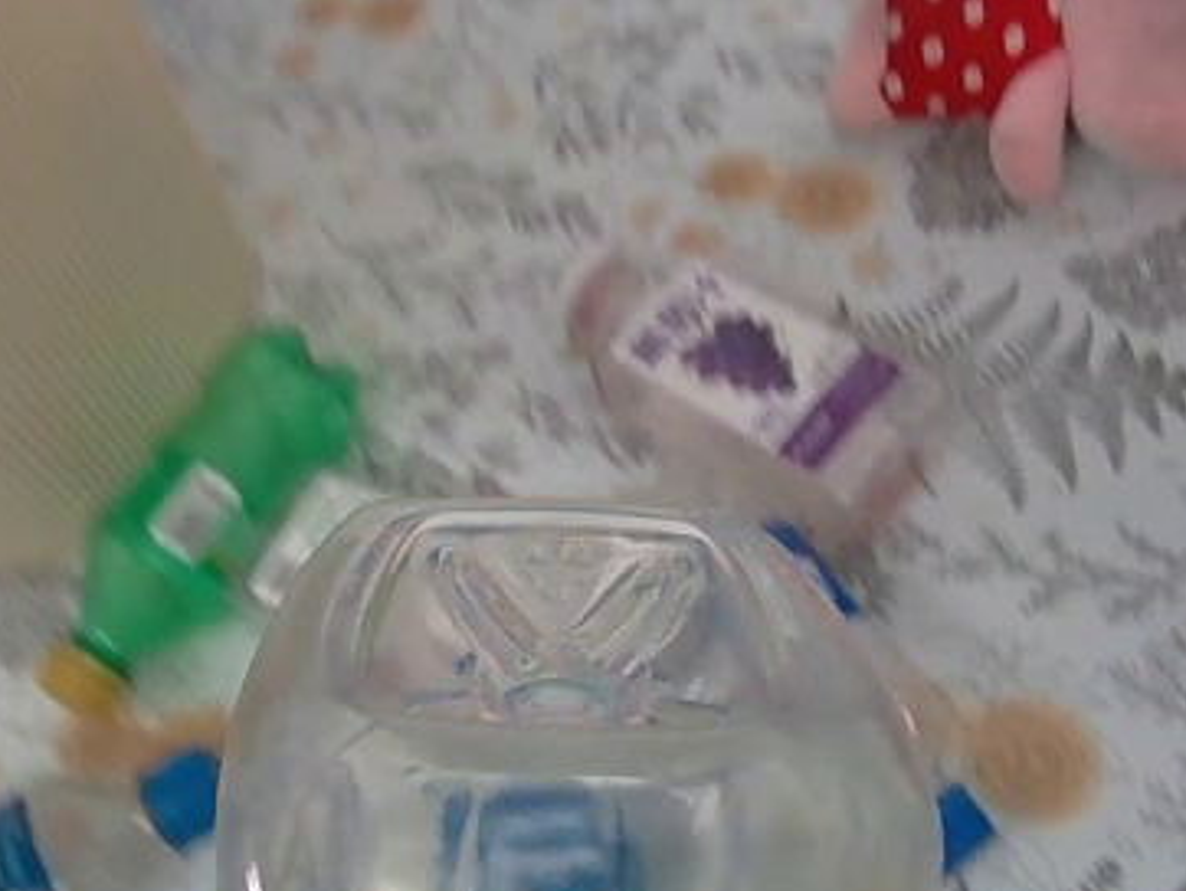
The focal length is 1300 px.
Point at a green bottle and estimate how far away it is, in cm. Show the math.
Pixel: (181, 538)
Opposite edges: (60, 702), (316, 362)
Apparent size = √((316 − 60)² + (702 − 362)²) = 426 px
Real size ≈ 15.5 cm
Distance = focal length × real size / apparent size = 1300 × 15.5 / 426 = 47.3 cm
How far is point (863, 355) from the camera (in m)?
0.449
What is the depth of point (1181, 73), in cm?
45.4
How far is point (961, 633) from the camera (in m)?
0.435
